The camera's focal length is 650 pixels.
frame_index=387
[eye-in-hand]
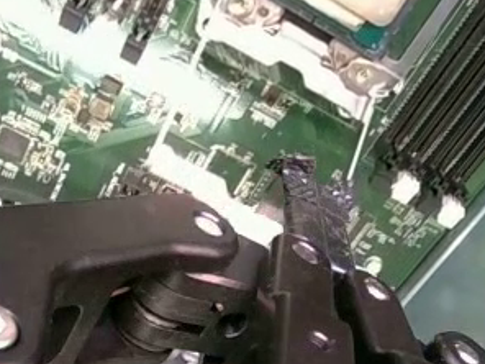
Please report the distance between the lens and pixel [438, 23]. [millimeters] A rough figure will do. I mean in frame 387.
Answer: 219
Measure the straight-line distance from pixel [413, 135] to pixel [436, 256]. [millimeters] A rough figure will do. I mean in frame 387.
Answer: 52
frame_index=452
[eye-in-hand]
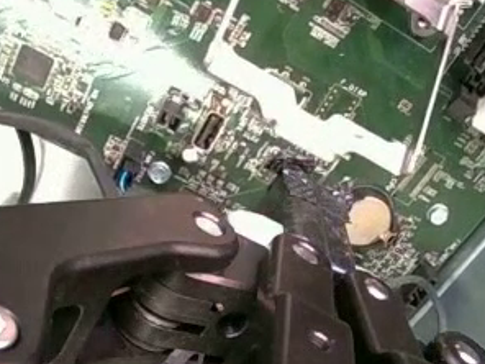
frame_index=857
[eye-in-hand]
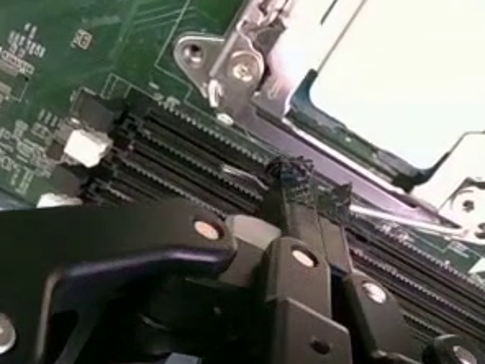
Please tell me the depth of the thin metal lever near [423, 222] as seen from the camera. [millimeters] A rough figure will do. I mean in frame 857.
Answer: 181
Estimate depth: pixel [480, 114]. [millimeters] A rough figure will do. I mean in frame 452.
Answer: 201
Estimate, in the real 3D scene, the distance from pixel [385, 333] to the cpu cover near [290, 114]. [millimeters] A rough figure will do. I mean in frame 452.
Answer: 68
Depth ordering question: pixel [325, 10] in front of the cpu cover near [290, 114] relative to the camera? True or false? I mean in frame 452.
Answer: false
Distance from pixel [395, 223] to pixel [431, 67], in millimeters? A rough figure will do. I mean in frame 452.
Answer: 55
